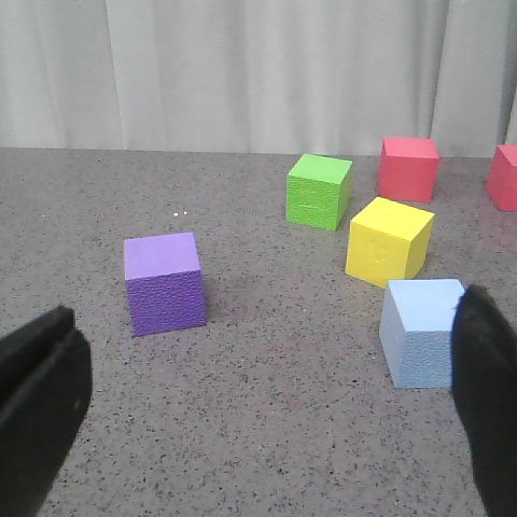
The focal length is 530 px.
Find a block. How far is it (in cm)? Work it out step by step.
Pixel: (418, 312)
Opposite edges: (411, 387), (425, 280)
Size in the image = √((425 − 411)² + (387 − 280)²) = 108 px
Physical size ≈ 8.2 cm
Depth = focal length × physical size / size in the image = 530 × 8.2 / 108 = 40.2 cm
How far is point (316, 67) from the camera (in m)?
0.70
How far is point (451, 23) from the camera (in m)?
0.66
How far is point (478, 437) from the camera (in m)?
0.09
